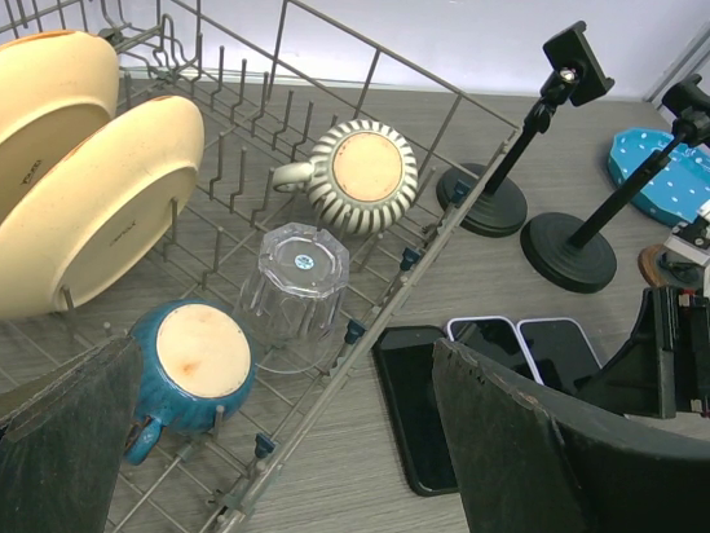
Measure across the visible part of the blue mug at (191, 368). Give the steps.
True size ≈ 8.0 cm
Endpoints: (189, 432), (195, 300)
Size in the image = √((195 − 189)² + (432 − 300)²) = 132 px
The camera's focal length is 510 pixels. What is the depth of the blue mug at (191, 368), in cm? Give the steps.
Distance from the camera = focal length × true size / size in the image = 510 × 8.0 / 132 = 30.9 cm
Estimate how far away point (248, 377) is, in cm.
31.5
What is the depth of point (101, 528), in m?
0.120
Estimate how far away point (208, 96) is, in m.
0.624
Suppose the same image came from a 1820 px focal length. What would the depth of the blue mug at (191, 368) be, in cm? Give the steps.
Distance from the camera = focal length × true size / size in the image = 1820 × 8.0 / 132 = 110.3 cm
